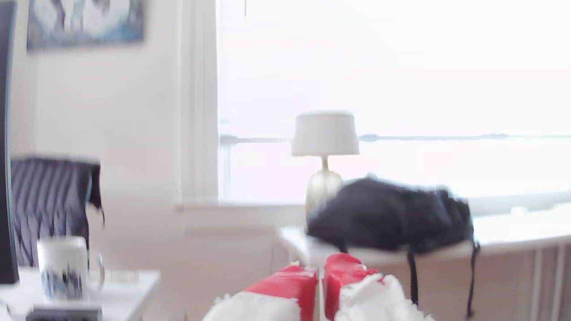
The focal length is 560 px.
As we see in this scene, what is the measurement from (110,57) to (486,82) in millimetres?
1525

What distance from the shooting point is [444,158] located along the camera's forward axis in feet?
7.062

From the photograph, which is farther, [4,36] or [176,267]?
[176,267]

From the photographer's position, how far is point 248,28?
209.2 cm

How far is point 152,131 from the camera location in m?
2.020

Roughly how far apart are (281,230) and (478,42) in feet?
3.711

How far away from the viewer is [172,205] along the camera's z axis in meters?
2.030

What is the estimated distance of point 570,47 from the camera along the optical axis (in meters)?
2.211

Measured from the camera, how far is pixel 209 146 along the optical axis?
203.8 cm

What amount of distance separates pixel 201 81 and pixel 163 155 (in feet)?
1.022

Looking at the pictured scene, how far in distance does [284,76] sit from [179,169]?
530mm

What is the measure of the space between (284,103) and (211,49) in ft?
1.129

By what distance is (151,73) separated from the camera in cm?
202.0

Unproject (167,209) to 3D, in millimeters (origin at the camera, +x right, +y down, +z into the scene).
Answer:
(-437, 184, 2029)

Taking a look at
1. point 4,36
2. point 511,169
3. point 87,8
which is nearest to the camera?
point 4,36

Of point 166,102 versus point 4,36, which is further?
point 166,102

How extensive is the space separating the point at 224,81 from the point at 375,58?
0.597 m

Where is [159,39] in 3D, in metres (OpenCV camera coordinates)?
(-0.477, -0.463, 2.024)

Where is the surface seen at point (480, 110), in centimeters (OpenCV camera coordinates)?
(80.8, -20.6, 216.9)

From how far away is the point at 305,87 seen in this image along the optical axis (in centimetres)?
211.2

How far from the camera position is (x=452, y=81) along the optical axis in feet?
7.090

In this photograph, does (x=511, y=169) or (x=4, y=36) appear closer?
(x=4, y=36)

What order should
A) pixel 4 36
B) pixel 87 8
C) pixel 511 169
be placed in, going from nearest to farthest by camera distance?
pixel 4 36 → pixel 87 8 → pixel 511 169
